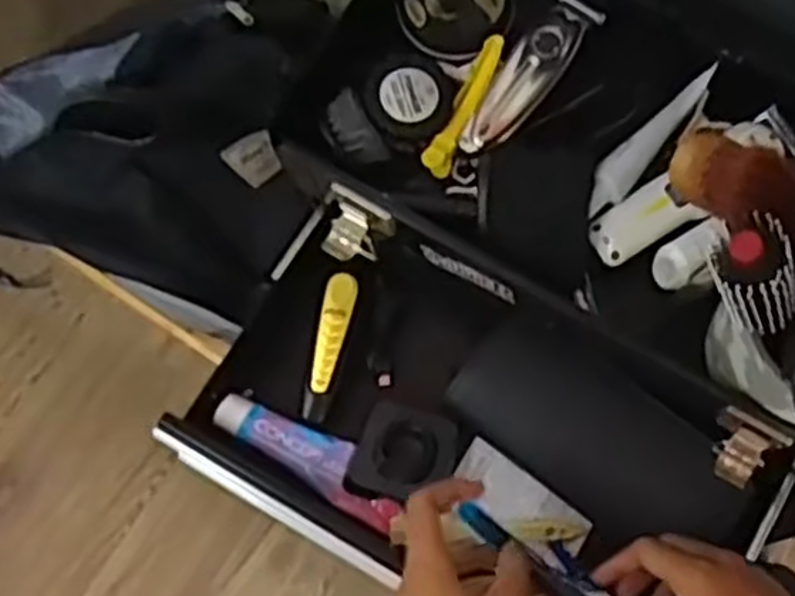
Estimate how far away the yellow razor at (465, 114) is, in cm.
66.5
